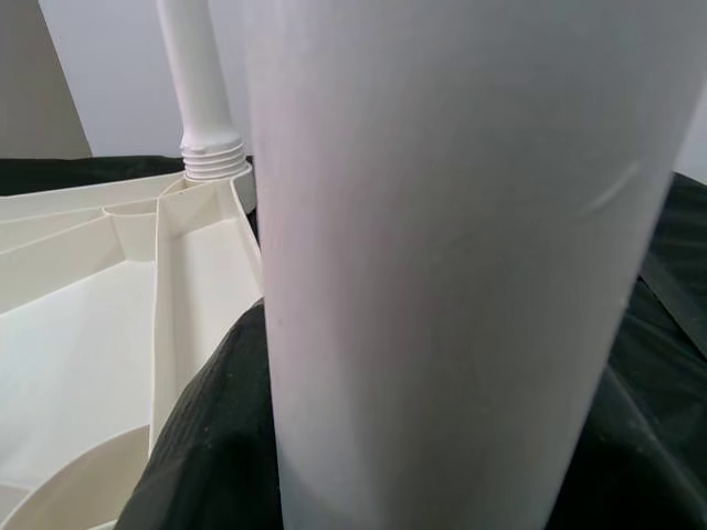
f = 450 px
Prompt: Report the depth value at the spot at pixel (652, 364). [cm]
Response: 21.6 centimeters

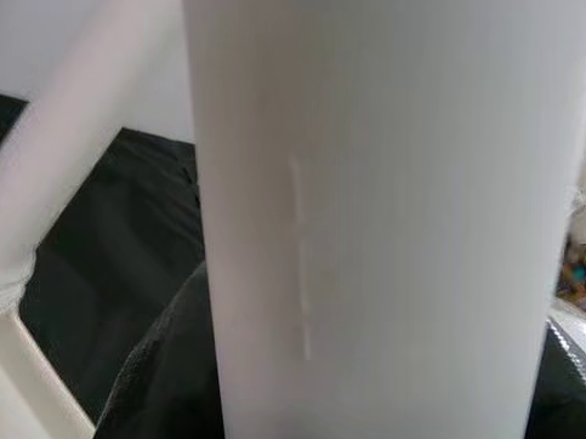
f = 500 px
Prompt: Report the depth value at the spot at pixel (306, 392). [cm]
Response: 5.4 centimeters

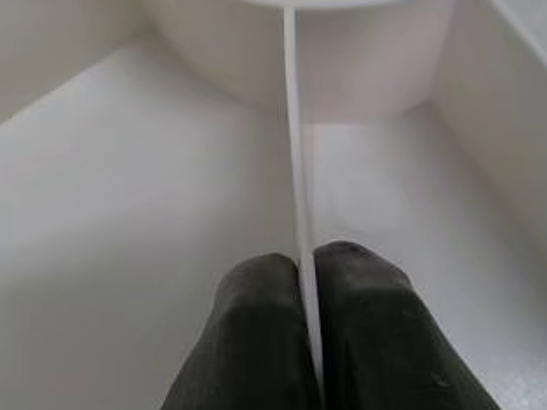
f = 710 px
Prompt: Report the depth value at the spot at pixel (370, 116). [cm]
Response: 12.3 centimeters

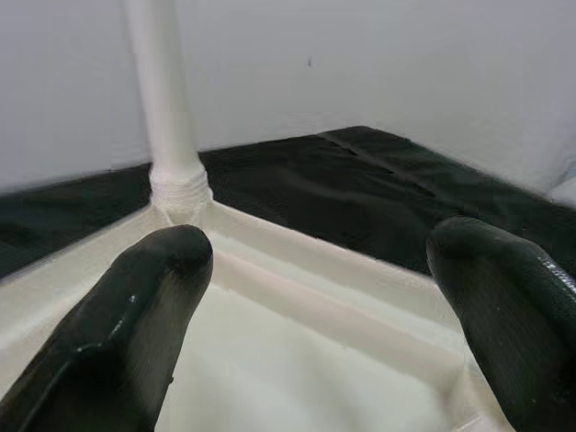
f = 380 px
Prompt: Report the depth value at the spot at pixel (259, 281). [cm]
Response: 26.3 centimeters

